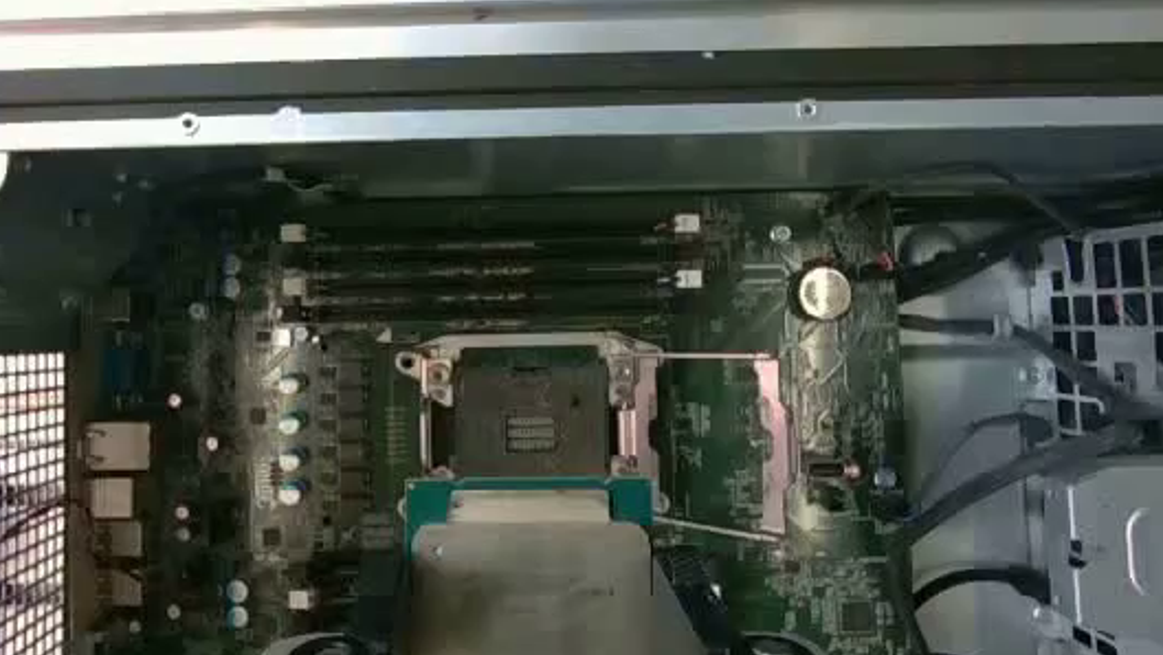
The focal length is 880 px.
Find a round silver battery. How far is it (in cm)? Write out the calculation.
Position in the image: (825, 289)
Edges: (796, 293), (851, 293)
Size in the image = 851 - 796 = 55 px
Actual size ≈ 2.1 cm
Distance = focal length * actual size / size in the image = 880 * 2.1 / 55 = 33.6 cm
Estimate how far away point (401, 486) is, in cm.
33.4
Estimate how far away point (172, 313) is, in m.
0.341
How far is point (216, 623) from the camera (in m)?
0.330
